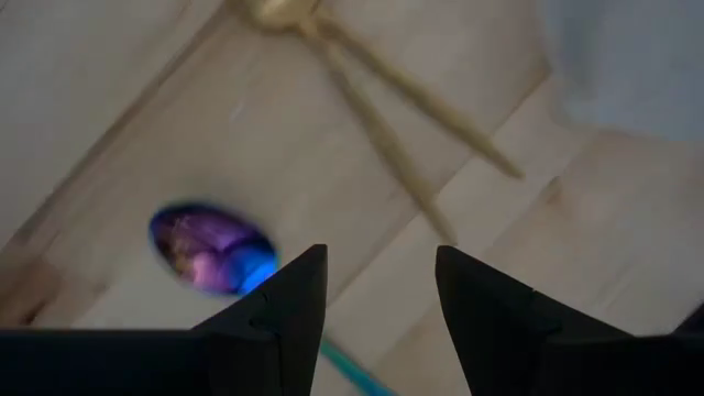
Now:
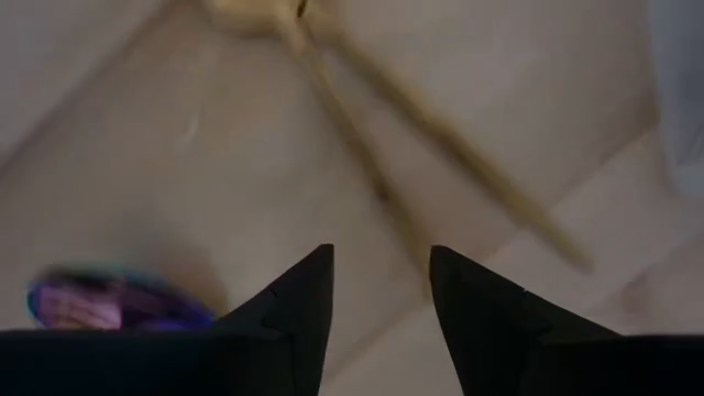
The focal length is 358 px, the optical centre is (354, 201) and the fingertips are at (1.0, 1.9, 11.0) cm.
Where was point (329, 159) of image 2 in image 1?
[340, 118]
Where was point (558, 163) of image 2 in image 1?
[493, 106]
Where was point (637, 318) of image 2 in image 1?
[559, 216]
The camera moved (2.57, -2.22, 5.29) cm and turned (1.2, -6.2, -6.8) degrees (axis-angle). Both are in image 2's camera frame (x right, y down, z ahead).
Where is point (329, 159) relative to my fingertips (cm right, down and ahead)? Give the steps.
In image 1: (340, 118)
Lens distortion: small
Corrected for the turn = (340, 118) rotated by (-1.2, 6.2, 6.8) degrees = (388, 127)
Disparity in x = 388 - 329 = 59 px
Pixels from centre = 388 - 354 = 34 px
Depth = (focal length * move right - pixels from centre * move ahead) / disparity = (358 * 2.57 - 34 * 5.29) / 59 = (920.06 - 179.86) / 59 = 740.2 / 59 = 12.5 cm
Right of the camera = (x - centre x) * depth / focal length = (329 - 354) * 12.5 / 358 = -0.9 cm
Down from the camera = (y - centre y) * depth / focal length = (159 - 201) * 12.5 / 358 = -1.5 cm
Offset = (right, down, depth) - fingertips = (-0.9, -1.5, 12.5) - (1.0, 1.9, 11.0) = (-1.9, -3.4, 1.5) cm
Between the fingers? no
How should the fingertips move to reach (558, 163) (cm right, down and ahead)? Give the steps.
In image 1: (493, 106)
Lens distortion: small
Corrected for the turn = (493, 106) rotated by (-1.2, 6.2, 6.8) degrees = (549, 130)
Disparity in y = 130 - 163 = -33 px
Pixels from centre = 130 - 201 = -71 px
Depth = (focal length * move down - pixels from centre * move ahead) / disparity = (358 * (-2.22) - (-71) * 5.29) / (-33) = (-794.76 - (-375.59)) / (-33) = -419.17 / (-33) = 12.7 cm
Right of the camera = (x - centre x) * depth / focal length = (558 - 354) * 12.7 / 358 = 7.2 cm
Down from the camera = (y - centre y) * depth / focal length = (163 - 201) * 12.7 / 358 = -1.3 cm
Offset = (right, down, depth) - fingertips = (7.2, -1.3, 12.7) - (1.0, 1.9, 11.0) = (6.2, -3.2, 1.7) cm
Between the fingers? no
